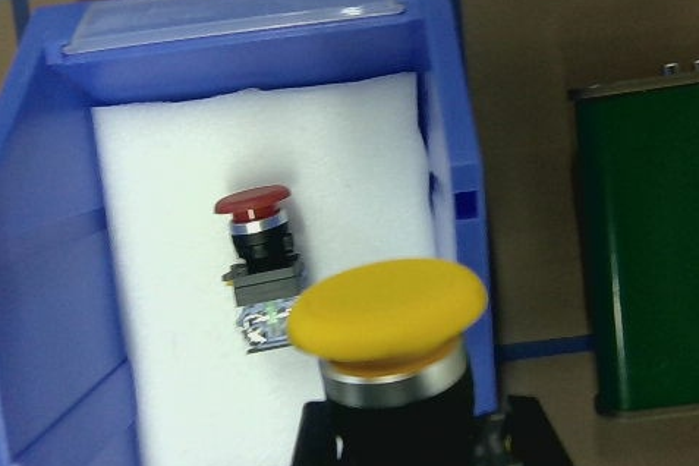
1. How wide should I open the fingers to get around the yellow-capped button?
43mm
2. Give me the depth of the yellow-capped button.
137mm
